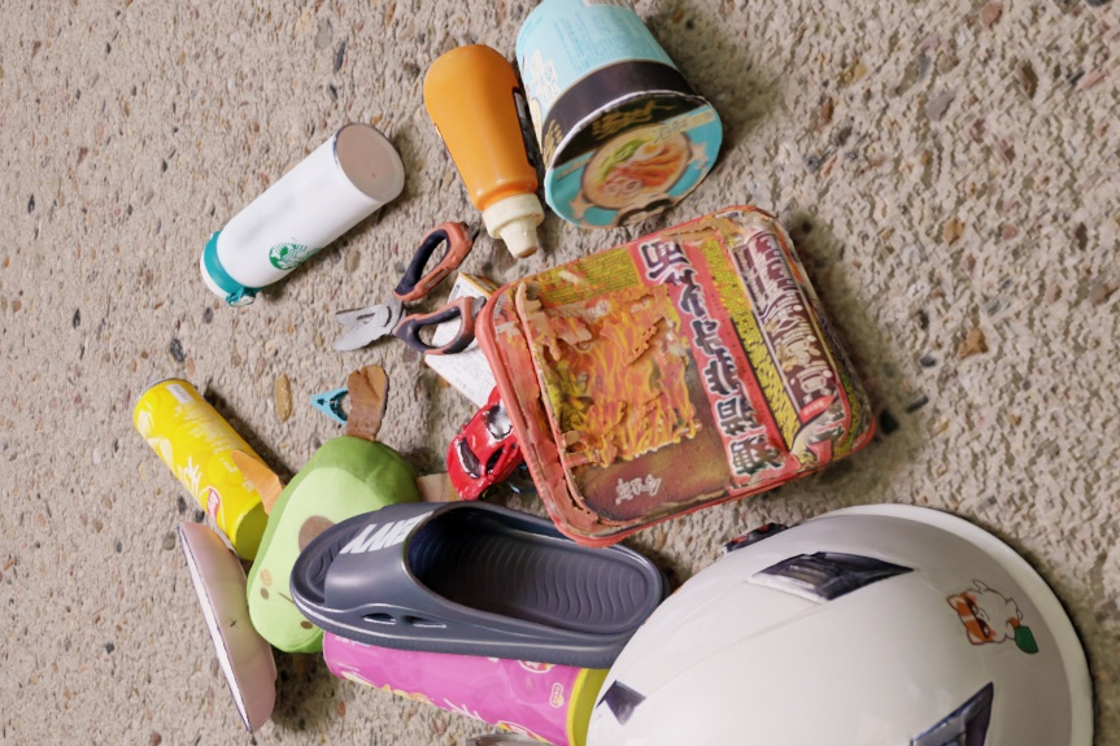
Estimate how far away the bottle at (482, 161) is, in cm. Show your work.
Edges: (473, 43), (515, 257)
Physical size across the line of sight ≈ 15.2 cm
Size in the image = √((515 − 473)² + (257 − 43)²) = 218 px
Focal length ≈ 1190 px
Distance from the camera = focal length × physical size ÷ size in the image = 1190 × 15.2 ÷ 218 = 83.0 cm
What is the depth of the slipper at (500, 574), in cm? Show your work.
Edges: (294, 562), (665, 596)
Physical size across the line of sight ≈ 24.1 cm
Size in the image = √((665 − 294)² + (596 − 562)²) = 373 px
Distance from the camera = focal length × physical size ÷ size in the image = 1190 × 24.1 ÷ 373 = 76.9 cm
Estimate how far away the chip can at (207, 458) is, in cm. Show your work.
Edges: (143, 391), (264, 531)
Physical size across the line of sight ≈ 16.7 cm
Size in the image = √((264 − 143)² + (531 − 391)²) = 185 px
Distance from the camera = focal length × physical size ÷ size in the image = 1190 × 16.7 ÷ 185 = 107.4 cm
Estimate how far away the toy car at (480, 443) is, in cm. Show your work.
Edges: (494, 387), (463, 499)
Physical size across the line of sight ≈ 7.9 cm
Size in the image = √((494 − 463)² + (499 − 387)²) = 116 px
Distance from the camera = focal length × physical size ÷ size in the image = 1190 × 7.9 ÷ 116 = 81.0 cm
